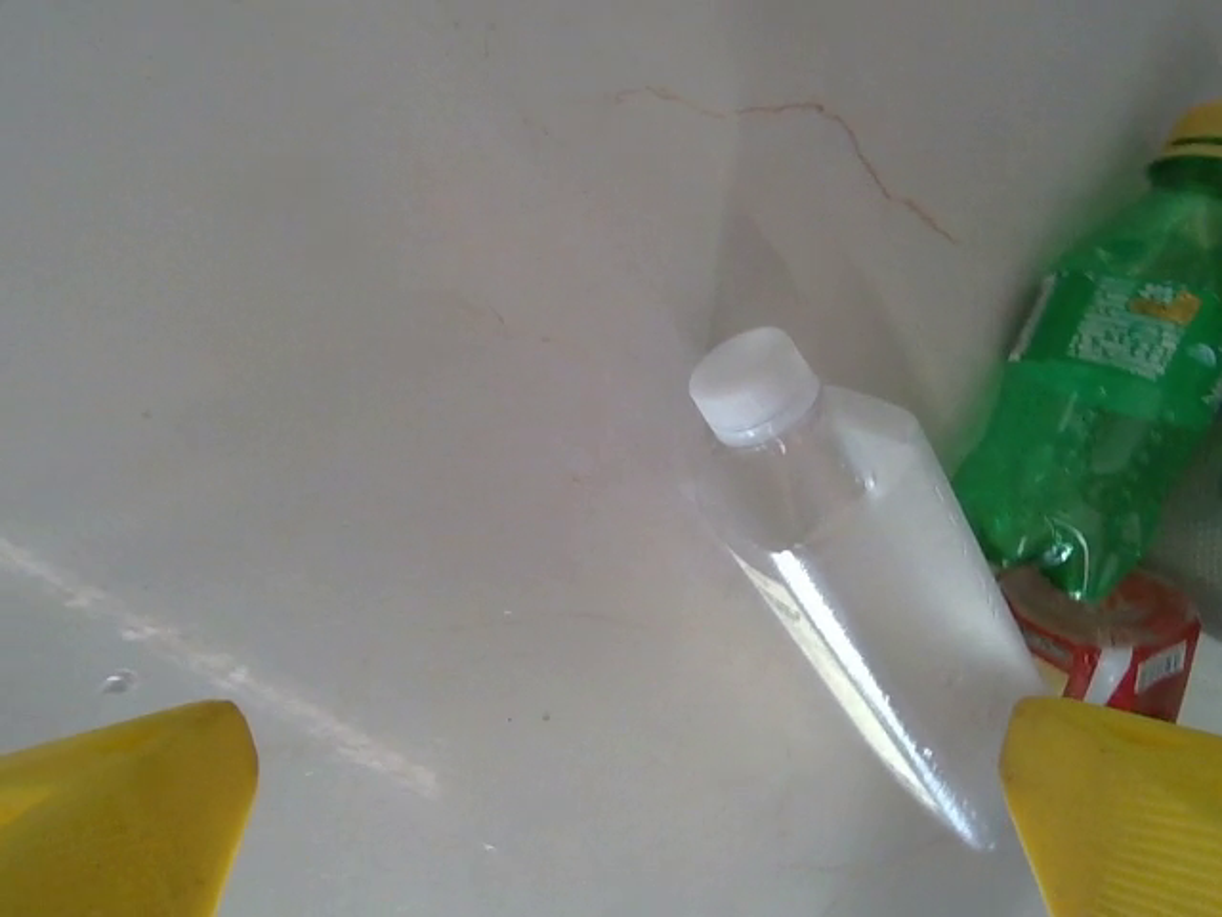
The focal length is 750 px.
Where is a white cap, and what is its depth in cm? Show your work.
Position in the image: (753, 386)
Edges: (705, 419), (800, 356)
Apparent span = sqrt((800 - 705)^2 + (419 - 356)^2) = 114 px
Real span ≈ 2.9 cm
Depth = focal length * real span / apparent span = 750 * 2.9 / 114 = 19.1 cm
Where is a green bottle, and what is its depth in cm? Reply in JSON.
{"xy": [1104, 409], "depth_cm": 23.0}
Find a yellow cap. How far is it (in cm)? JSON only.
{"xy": [1194, 134], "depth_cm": 23.7}
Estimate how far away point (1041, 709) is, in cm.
8.6
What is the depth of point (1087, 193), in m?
0.262
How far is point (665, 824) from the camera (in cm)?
27.5
